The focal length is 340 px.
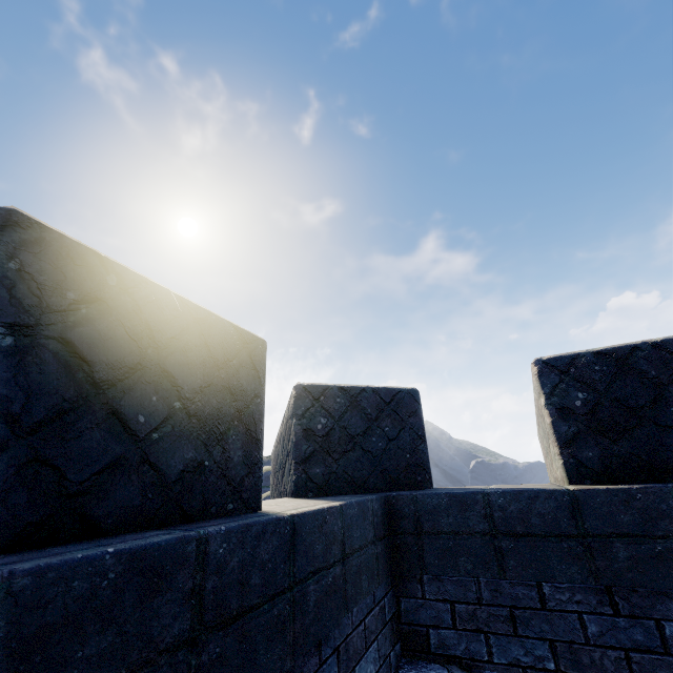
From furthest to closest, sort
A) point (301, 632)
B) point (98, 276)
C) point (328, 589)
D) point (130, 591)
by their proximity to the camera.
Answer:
point (328, 589) → point (301, 632) → point (98, 276) → point (130, 591)

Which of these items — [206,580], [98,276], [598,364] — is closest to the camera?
[206,580]

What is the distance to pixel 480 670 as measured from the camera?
212 cm

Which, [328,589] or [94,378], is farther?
[328,589]

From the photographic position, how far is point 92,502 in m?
1.07

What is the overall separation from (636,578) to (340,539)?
1.75 meters

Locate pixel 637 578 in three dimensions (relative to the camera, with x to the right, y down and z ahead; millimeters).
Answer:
(1754, 1411, 1959)

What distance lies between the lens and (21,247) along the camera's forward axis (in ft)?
3.41

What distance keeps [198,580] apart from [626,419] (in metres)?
2.89

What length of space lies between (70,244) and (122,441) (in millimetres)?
711

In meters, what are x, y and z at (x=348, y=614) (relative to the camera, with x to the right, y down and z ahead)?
(0.06, 1.49, 1.81)

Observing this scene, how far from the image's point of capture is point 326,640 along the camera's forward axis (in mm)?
1580

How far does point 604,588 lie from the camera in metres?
2.01

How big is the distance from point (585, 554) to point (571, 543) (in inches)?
3.3

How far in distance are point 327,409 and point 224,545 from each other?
201 centimetres

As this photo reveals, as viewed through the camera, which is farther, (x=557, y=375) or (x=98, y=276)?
(x=557, y=375)

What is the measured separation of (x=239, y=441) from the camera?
1.72 m

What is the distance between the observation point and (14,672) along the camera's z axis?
2.11ft

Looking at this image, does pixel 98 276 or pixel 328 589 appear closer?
pixel 98 276

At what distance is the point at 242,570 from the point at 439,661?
1957mm

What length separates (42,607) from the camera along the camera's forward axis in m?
0.70

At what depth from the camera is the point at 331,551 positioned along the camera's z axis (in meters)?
1.77

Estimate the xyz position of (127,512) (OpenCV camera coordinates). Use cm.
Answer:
(-72, 61, 116)
